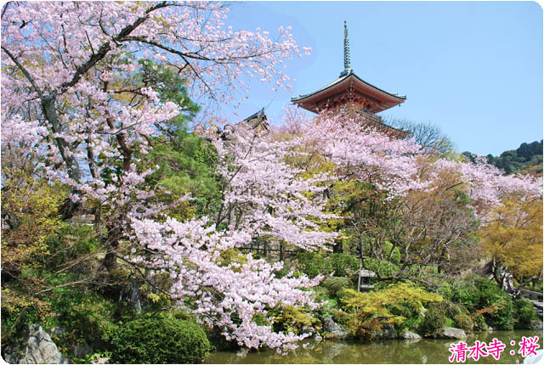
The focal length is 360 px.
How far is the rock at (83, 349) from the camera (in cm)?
532.4
